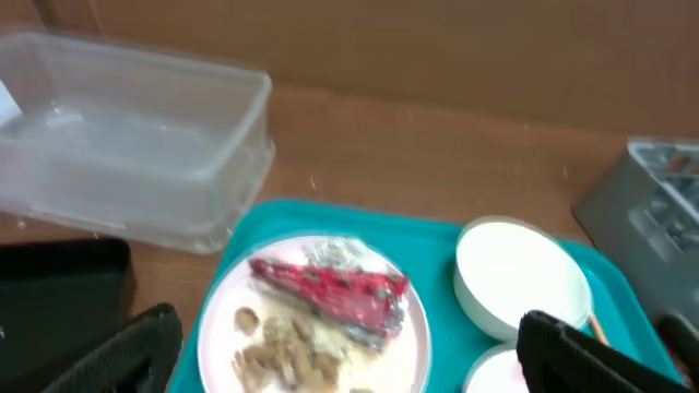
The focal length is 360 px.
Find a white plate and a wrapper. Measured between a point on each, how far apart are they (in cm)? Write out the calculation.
White plate: pixel (397, 374), depth ≈ 28.2 cm
Wrapper: pixel (347, 294), depth ≈ 28.4 cm
Offset in the image plane ≈ 7.5 cm
Depth offset = 28.4 - 28.2 = 0.2 cm
Straight-line distance = sqrt(offset in the image plane^2 + depth offset^2) = sqrt(7.5^2 + 0.2^2) = 7.5 cm
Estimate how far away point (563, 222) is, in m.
0.447
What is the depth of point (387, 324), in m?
0.273
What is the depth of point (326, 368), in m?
0.263
